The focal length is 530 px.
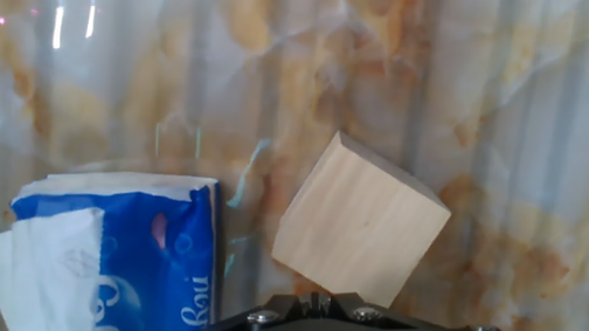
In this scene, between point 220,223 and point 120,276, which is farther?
point 220,223

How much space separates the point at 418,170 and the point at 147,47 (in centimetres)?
16.0

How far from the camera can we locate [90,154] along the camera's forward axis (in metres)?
0.294

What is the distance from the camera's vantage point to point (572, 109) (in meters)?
0.278

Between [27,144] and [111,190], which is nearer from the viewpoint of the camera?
[111,190]

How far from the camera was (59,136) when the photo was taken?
29.3cm

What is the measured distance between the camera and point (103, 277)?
25.0 cm

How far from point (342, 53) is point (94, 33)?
5.14 inches

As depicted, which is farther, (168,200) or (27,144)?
(27,144)

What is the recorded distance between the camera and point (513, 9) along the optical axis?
27.0 centimetres

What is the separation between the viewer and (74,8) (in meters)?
0.281

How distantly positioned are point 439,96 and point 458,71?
16mm

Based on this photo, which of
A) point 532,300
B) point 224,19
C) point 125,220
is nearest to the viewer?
point 125,220

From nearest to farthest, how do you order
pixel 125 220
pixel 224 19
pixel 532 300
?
1. pixel 125 220
2. pixel 224 19
3. pixel 532 300

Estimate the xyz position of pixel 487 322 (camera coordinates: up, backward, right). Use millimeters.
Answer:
(-91, -302, 112)

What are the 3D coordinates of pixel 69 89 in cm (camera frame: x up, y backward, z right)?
(4.0, -28.8, -11.9)

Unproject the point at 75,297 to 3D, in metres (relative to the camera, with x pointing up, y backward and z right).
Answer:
(-0.060, -0.248, -0.099)

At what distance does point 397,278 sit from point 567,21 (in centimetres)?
16.4

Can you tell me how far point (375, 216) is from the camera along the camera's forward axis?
0.224 metres

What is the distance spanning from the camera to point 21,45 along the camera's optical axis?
0.937ft

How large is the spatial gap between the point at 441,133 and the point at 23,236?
21.2 cm

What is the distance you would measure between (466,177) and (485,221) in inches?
1.10

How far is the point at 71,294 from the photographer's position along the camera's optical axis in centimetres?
24.7
